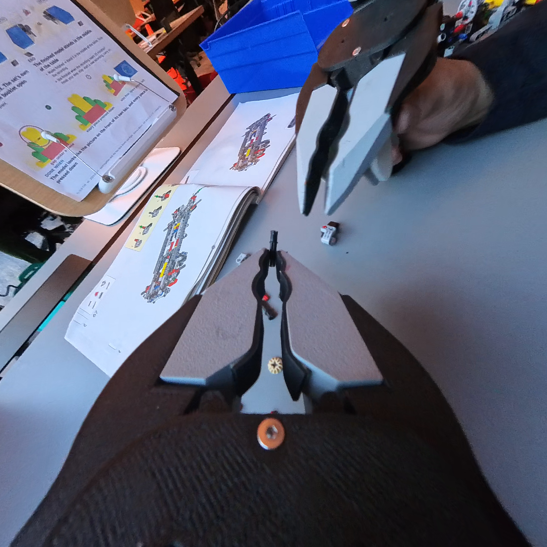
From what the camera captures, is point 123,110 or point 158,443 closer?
point 158,443

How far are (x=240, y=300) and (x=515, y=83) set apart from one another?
0.315 m

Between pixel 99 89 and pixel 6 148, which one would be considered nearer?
pixel 6 148

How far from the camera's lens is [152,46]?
1495mm

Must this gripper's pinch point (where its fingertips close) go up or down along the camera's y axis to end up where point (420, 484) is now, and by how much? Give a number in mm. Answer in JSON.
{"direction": "down", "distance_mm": 55}

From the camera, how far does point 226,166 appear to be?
37.6 cm

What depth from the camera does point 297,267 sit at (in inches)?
4.45

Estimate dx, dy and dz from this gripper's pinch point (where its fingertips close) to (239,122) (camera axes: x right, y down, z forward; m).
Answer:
(-0.067, -0.281, 0.298)

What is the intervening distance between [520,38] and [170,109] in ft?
1.526

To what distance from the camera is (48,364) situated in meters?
0.293

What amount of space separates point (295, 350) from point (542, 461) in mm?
151

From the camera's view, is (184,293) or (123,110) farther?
(123,110)

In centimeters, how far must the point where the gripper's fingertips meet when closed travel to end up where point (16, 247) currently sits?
208.9

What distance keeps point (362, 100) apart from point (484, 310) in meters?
0.160

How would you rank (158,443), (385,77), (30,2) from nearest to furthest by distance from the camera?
(158,443) < (385,77) < (30,2)

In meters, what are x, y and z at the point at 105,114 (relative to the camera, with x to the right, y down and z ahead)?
(-0.271, -0.256, 0.369)

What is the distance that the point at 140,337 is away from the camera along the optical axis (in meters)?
0.253

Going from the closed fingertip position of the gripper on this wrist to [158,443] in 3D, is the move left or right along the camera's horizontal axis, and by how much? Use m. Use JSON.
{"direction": "left", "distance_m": 0.024}

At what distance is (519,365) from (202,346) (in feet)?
0.595

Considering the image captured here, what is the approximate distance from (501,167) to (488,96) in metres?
0.071

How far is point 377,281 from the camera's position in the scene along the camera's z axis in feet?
0.631

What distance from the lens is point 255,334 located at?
78 millimetres

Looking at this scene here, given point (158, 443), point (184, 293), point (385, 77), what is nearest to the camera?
point (158, 443)

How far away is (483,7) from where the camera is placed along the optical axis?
0.290 metres

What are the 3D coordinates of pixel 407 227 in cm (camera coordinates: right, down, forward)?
(12.2, -4.2, 20.8)

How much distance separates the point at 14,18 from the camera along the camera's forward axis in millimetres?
323

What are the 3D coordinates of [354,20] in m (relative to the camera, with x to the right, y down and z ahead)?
(0.059, -0.185, 0.167)
